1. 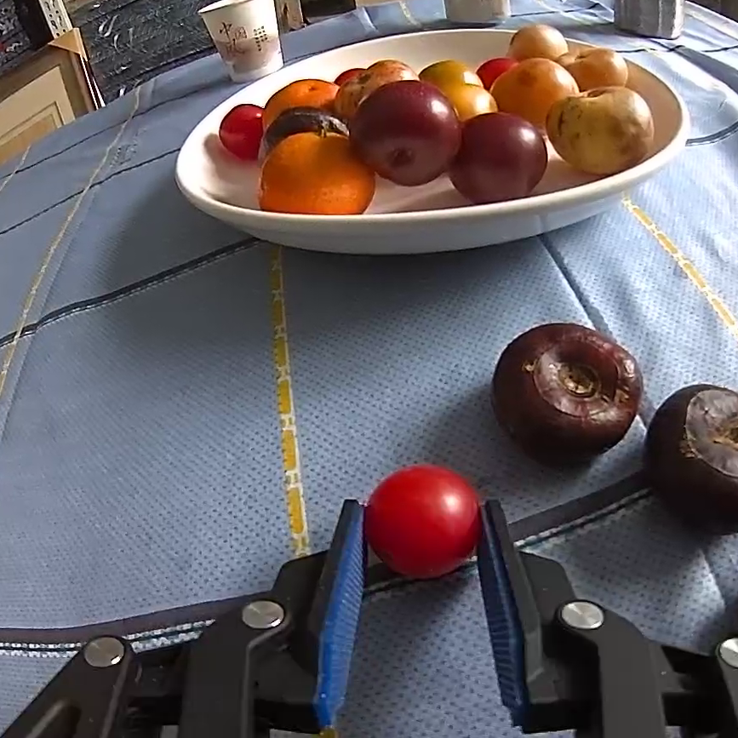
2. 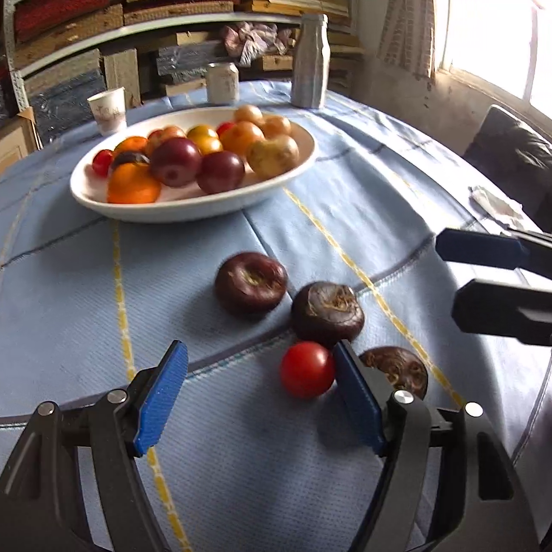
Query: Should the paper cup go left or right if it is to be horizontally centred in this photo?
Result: Right.
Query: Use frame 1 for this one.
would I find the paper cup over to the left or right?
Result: Left.
